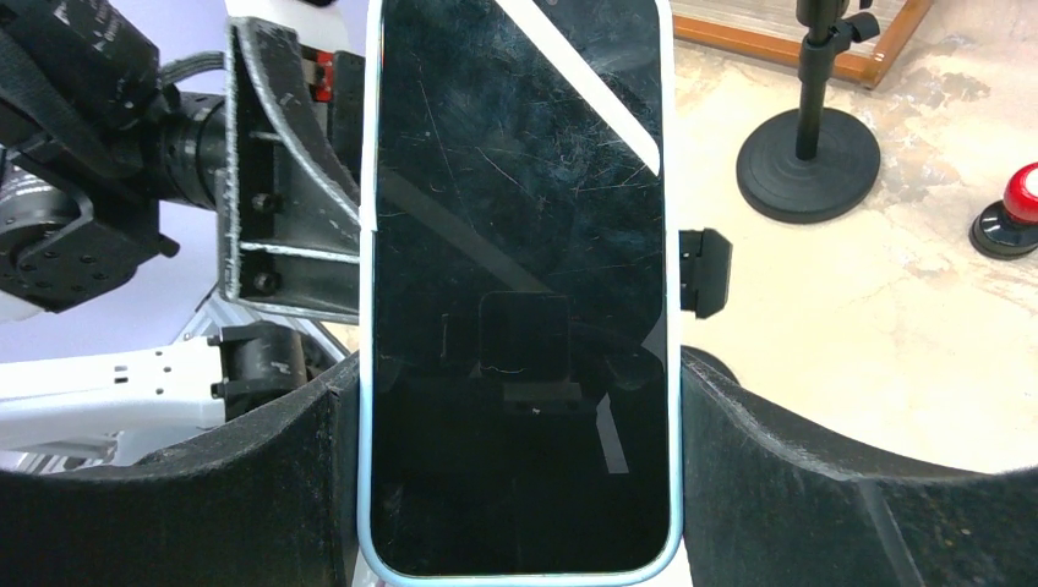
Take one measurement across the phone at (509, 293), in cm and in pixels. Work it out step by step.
Physical size ≈ 7.2 cm
Opposite edges: (360, 293), (678, 293)
Size in the image = 678 - 360 = 318 px
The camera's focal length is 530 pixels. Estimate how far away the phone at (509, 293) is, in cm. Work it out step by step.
Depth = focal length * physical size / size in the image = 530 * 7.2 / 318 = 12.0 cm
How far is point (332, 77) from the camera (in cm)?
22.1
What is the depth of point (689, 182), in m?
0.50
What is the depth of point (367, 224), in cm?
12.2
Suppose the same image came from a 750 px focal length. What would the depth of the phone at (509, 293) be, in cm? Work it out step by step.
Depth = focal length * physical size / size in the image = 750 * 7.2 / 318 = 17.0 cm
